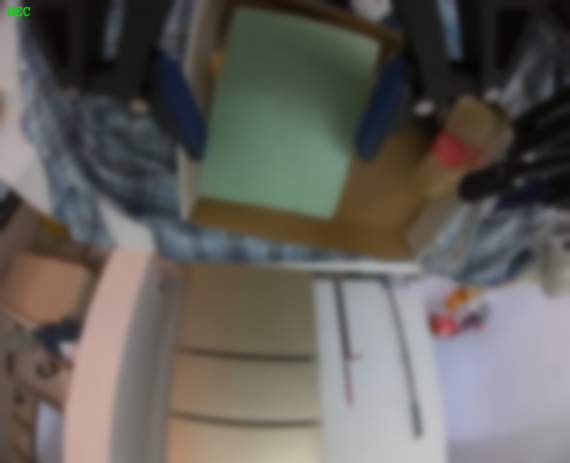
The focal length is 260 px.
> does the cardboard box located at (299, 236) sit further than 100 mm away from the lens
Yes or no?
yes
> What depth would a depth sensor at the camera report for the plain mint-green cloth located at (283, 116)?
~103 mm
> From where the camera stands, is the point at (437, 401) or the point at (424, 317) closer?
the point at (437, 401)
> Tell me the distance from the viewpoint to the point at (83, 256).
~1402 mm
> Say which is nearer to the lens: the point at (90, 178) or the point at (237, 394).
the point at (90, 178)
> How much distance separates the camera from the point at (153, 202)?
~229 mm
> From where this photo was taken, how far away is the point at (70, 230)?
~246 mm
